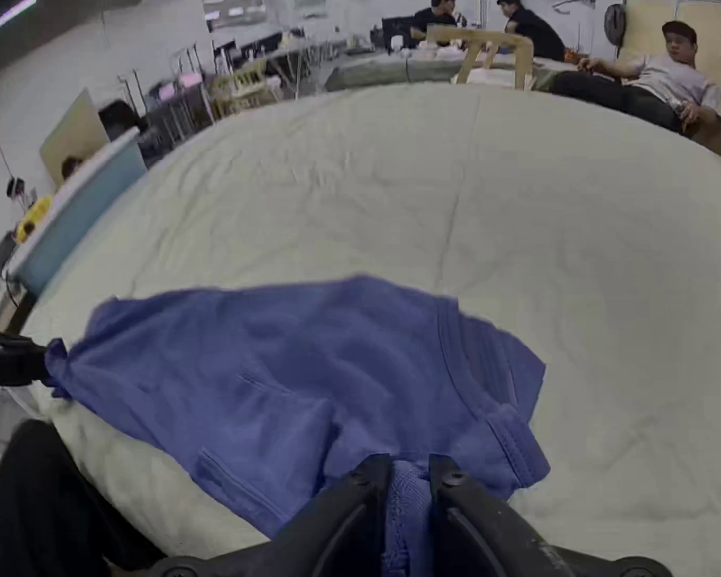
Seen from the camera, the spot at (647, 155) lies at a depth of 38 cm.
The distance separating the spot at (627, 393) and the spot at (419, 103) is roughly 73 cm.
From the viewpoint of this photo, the spot at (567, 399) is 15 cm away.
The estimated depth of the spot at (627, 393) from the camera is 13 cm.
In camera coordinates, the spot at (632, 126) has a depth of 51 cm.
